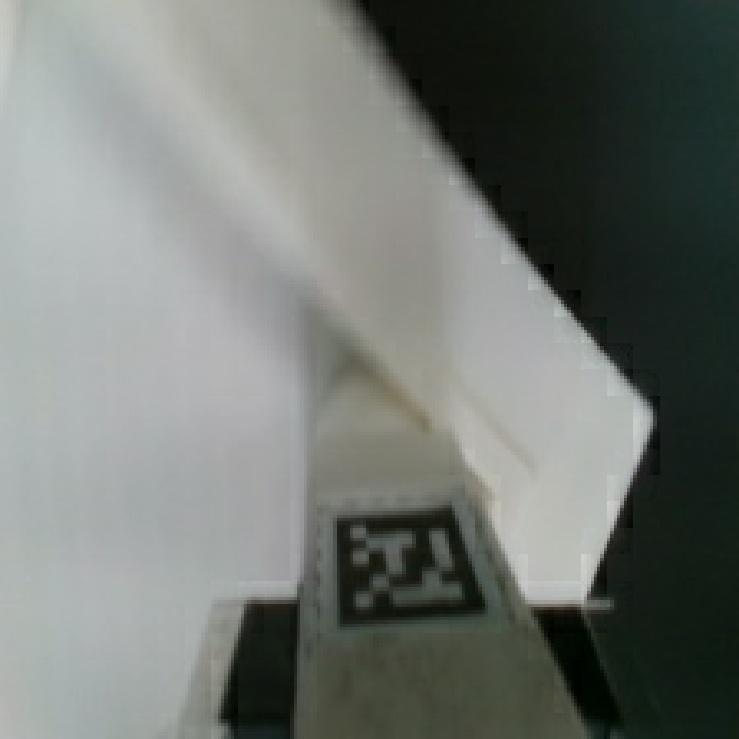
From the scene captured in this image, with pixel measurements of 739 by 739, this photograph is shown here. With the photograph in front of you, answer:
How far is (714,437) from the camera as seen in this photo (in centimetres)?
15.4

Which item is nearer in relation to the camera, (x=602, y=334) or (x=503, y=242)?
(x=503, y=242)

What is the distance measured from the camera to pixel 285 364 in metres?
0.136

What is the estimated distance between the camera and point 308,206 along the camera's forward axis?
10.8 centimetres

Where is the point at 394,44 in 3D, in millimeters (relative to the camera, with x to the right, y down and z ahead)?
(5, -45, 130)

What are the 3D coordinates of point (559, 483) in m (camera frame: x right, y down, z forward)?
(0.043, 0.016, 0.121)

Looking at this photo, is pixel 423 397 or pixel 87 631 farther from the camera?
pixel 87 631

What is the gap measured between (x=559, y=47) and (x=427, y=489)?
83 mm

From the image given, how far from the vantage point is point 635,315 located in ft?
0.481

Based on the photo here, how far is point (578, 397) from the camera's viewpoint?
0.119 m

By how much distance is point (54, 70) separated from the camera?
0.121 meters

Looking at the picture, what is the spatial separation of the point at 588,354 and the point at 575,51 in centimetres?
4.8

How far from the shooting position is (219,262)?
0.431 feet

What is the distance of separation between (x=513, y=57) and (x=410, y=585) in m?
0.092

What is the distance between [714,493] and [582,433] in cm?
6.6

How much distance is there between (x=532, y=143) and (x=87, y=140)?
0.110m

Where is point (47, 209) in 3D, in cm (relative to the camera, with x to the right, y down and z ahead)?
(-7.8, -2.1, 12.5)

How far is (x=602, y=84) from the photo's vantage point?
13.7 centimetres

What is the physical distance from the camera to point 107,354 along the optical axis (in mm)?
131

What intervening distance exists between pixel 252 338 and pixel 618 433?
3.54 inches
